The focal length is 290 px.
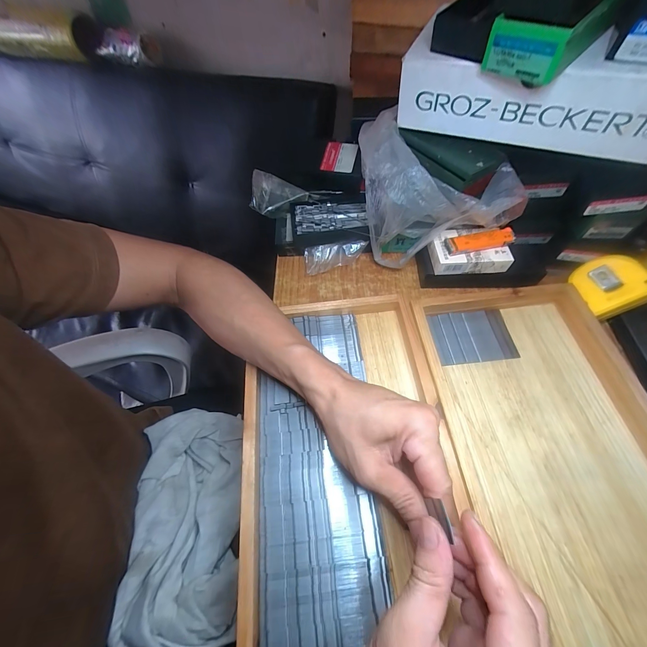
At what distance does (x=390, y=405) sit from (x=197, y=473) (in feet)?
1.099

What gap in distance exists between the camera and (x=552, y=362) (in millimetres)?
334

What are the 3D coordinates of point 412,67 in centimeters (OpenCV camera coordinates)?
(9.3, -26.5, 30.0)

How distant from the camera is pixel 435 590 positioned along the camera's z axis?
0.161 m

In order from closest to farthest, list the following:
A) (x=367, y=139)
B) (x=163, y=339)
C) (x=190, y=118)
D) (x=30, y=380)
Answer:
1. (x=30, y=380)
2. (x=367, y=139)
3. (x=163, y=339)
4. (x=190, y=118)

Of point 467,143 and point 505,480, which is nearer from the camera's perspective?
point 505,480

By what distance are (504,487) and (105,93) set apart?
1.273 meters

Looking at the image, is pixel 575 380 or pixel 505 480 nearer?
pixel 505 480

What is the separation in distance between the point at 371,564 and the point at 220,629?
7.69 inches

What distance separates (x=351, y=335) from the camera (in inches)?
14.09

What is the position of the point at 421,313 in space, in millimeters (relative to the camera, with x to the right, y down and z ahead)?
(116, -12, 341)

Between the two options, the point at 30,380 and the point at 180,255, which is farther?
the point at 180,255

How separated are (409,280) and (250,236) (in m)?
0.714

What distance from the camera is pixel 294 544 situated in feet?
0.826

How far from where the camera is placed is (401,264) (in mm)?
395

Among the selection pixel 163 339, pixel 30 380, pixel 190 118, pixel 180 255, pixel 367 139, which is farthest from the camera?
pixel 190 118

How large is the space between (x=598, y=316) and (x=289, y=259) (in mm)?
396

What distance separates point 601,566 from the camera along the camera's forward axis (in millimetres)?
242

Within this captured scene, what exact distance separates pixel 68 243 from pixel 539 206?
0.500 metres

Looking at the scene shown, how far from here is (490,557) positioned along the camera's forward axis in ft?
0.512

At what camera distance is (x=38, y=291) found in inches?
8.92

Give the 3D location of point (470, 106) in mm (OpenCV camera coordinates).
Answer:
(150, -223, 296)

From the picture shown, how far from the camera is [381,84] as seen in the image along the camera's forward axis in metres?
0.452
